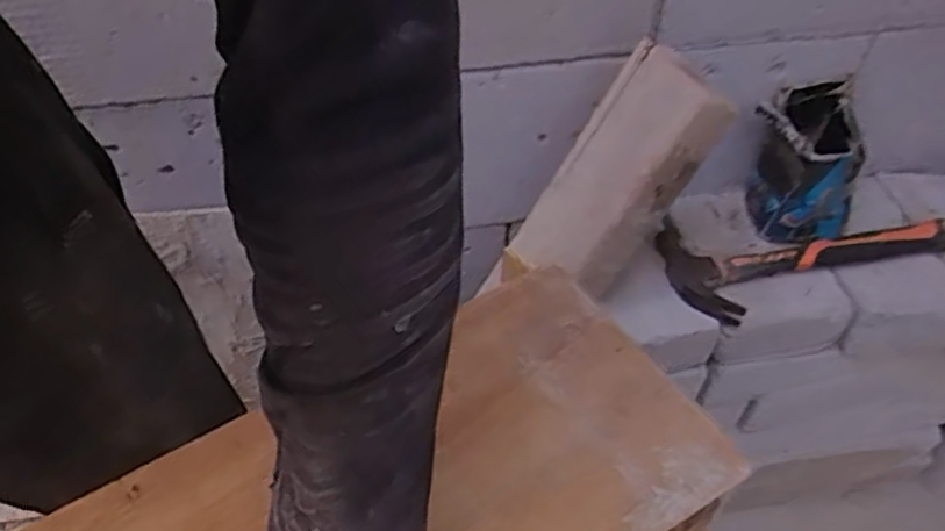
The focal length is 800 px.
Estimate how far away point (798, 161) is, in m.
0.811
